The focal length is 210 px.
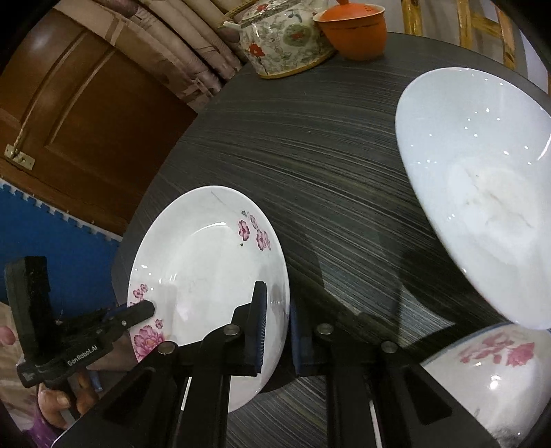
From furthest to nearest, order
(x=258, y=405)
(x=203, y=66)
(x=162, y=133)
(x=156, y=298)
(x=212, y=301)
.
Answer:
(x=162, y=133)
(x=203, y=66)
(x=156, y=298)
(x=212, y=301)
(x=258, y=405)

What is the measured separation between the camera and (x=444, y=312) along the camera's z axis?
8.8cm

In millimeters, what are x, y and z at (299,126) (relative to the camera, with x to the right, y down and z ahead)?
(25, -104, 186)

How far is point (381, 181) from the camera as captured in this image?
133 mm

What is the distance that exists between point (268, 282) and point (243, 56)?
30.58 inches

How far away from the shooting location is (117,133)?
1.831ft

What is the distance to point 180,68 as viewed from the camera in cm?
45.9

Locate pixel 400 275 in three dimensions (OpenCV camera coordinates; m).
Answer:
(0.076, 0.025, 0.109)

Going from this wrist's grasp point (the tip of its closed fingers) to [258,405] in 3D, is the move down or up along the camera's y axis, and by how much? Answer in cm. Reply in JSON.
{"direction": "down", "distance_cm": 9.1}

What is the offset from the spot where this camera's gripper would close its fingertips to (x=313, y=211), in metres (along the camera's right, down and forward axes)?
(0.028, -0.053, 0.022)

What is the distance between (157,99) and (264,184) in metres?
0.752

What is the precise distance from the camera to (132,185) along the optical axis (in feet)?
2.314

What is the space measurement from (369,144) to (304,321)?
14.0cm

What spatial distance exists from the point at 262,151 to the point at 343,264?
0.134 m

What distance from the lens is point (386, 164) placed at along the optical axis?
134 millimetres

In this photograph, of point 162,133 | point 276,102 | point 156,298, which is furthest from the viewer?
point 162,133

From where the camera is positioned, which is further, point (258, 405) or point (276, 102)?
point (276, 102)

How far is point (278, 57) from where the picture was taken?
0.203 m

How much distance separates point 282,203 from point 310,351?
0.118 m

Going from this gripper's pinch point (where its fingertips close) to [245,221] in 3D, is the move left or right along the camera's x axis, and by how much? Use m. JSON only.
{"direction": "left", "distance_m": 0.022}

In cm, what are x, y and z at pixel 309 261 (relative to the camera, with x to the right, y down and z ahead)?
(2.4, 1.9, 14.1)

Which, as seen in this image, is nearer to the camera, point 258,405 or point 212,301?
point 258,405

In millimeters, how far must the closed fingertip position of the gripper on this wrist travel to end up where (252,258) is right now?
35

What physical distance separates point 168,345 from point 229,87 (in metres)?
0.383

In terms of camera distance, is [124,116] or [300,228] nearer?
[300,228]

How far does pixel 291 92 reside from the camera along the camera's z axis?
212mm

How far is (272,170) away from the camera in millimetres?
182
